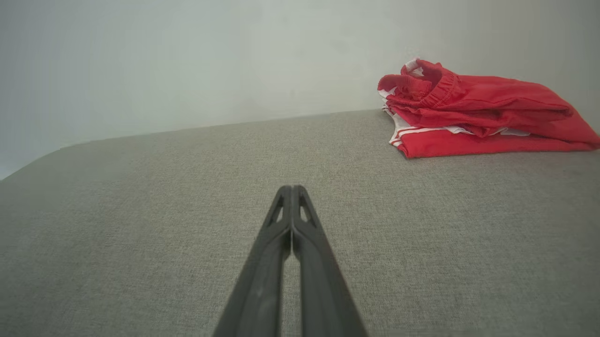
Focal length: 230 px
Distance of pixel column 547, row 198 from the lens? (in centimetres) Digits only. 18.4
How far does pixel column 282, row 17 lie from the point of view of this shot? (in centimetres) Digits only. 46.1
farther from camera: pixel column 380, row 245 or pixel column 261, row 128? pixel column 261, row 128
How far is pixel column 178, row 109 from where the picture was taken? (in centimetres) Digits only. 59.0
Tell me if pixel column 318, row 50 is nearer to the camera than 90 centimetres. yes
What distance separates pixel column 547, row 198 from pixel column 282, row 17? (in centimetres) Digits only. 49.6
